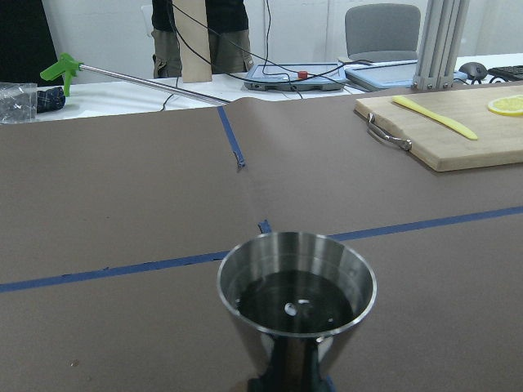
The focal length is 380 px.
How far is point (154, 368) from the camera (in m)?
0.229
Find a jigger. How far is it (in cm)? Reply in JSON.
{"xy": [297, 291], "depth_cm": 20.9}
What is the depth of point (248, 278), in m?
0.206
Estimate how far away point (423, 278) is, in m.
0.287
